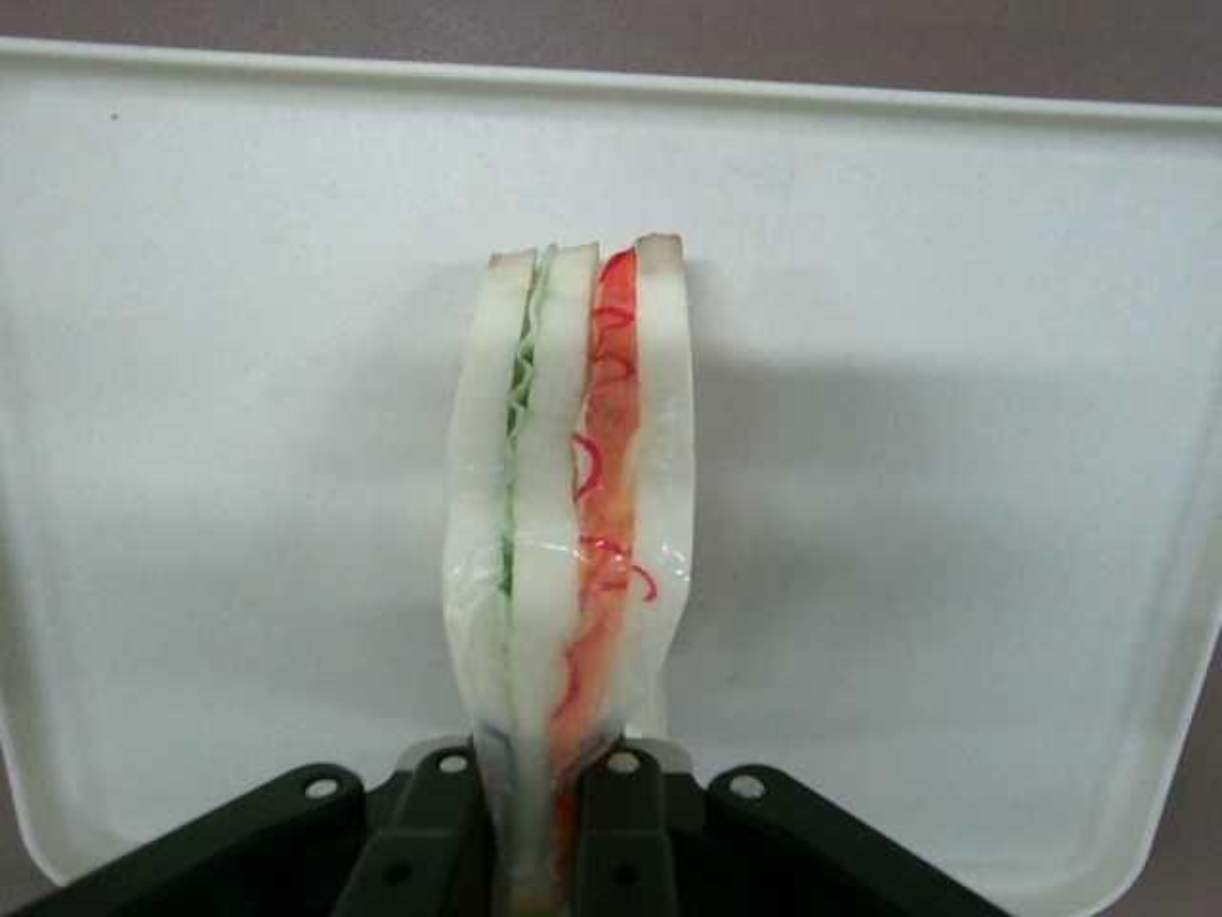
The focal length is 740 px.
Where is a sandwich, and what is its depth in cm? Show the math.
Position in the image: (573, 537)
Edges: (443, 570), (691, 579)
Size in pixels = √((691 - 443)² + (579 - 570)²) = 248 px
Real size ≈ 4.4 cm
Depth = focal length × real size / size in pixels = 740 × 4.4 / 248 = 13.1 cm
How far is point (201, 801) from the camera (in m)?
0.251
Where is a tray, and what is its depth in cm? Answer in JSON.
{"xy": [953, 480], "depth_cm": 22.0}
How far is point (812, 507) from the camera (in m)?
0.222
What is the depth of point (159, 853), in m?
0.096
